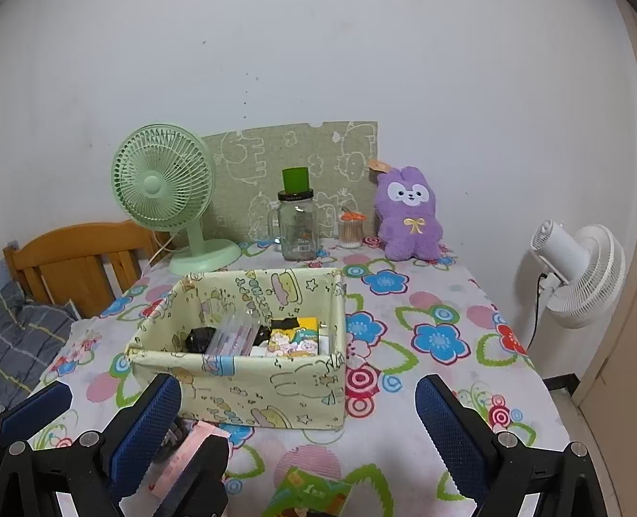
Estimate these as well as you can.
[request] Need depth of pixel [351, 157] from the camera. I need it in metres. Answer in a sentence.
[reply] Its depth is about 0.653 meters.
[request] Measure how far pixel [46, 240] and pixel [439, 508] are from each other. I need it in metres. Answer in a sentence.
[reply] I get 1.247 meters.
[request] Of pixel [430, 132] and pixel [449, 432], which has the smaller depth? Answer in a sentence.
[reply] Pretty sure it's pixel [449, 432].
